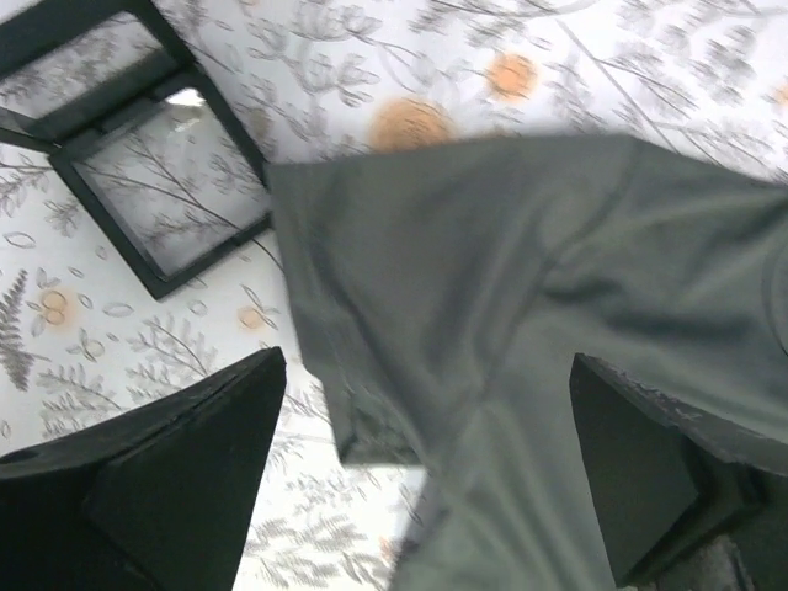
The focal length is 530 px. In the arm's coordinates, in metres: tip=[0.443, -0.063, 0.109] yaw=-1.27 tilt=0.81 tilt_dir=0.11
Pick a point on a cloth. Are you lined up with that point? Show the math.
Cloth: pixel (490, 257)
Where the gripper would land if it went straight down: (389, 327)
Gap right in the picture ≈ 0.047 m
Gap up in the picture ≈ 0.031 m
Picture right, in the arm's axes = (cos(yaw), sin(yaw)) = (cos(-1.27), sin(-1.27)) = (0.296, -0.955)
Picture up, in the arm's axes = (-sin(yaw), cos(yaw)) = (0.955, 0.296)
Move = gap right * picture right + gap up * picture up = 0.047 * (0.296, -0.955) + 0.031 * (0.955, 0.296) = (0.044, -0.036) m
Goal = tip + move = (0.443, -0.063) + (0.044, -0.036) = (0.487, -0.099) m
Distance to move = sqrt(0.044^2 + (-0.036)^2) = 0.057 m
Lined up (within 0.02 m)? 0.057 >= 0.02, so no
